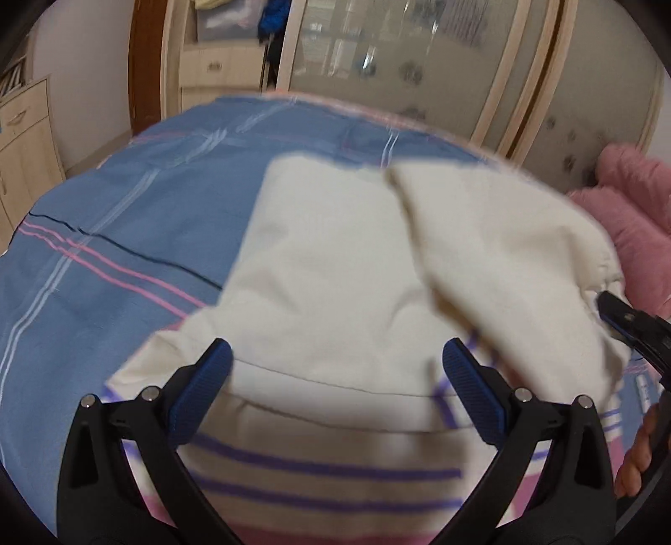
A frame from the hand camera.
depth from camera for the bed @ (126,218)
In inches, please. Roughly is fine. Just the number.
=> 8
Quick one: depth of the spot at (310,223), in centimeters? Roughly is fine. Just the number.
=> 17
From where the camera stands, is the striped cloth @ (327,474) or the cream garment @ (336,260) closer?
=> striped cloth
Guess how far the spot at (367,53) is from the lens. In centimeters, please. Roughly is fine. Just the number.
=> 68
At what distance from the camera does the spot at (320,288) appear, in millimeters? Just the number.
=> 145
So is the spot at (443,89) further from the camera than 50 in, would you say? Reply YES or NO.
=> NO
